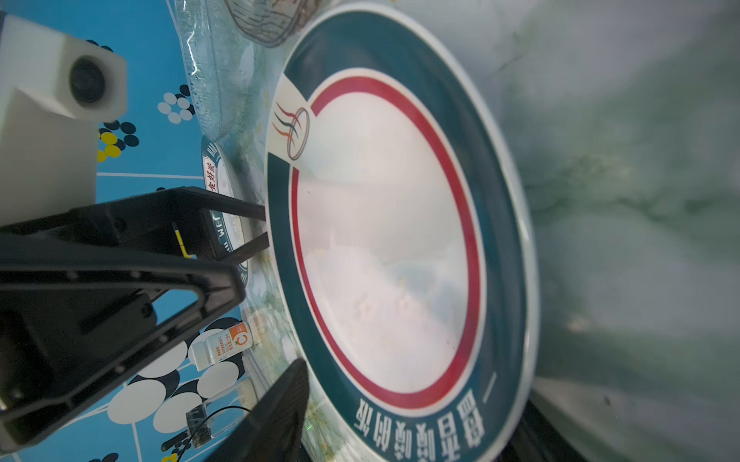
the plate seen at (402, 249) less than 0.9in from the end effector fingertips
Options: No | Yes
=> No
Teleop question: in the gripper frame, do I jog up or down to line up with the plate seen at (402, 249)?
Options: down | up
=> up
